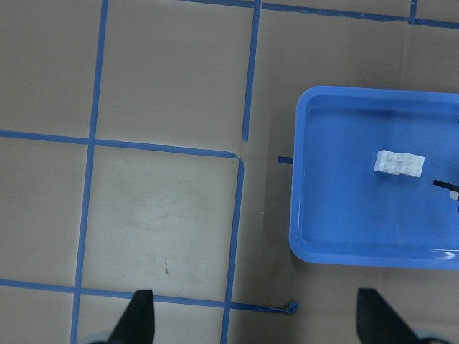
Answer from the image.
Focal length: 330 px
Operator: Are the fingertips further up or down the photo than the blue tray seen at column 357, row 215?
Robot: down
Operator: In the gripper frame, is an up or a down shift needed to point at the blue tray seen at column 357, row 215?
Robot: down
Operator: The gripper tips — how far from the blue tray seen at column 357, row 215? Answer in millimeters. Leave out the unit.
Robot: 410
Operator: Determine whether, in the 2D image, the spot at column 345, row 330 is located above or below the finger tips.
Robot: below
